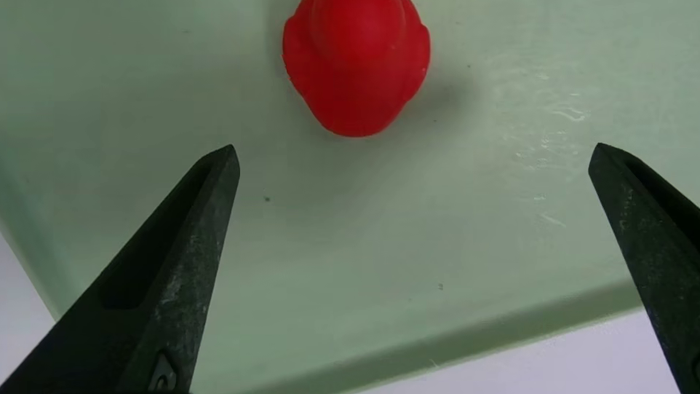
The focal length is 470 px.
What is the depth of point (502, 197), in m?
0.18
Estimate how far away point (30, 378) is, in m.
0.06
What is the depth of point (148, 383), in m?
0.07
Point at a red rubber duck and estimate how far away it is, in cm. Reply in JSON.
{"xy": [356, 46], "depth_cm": 12.5}
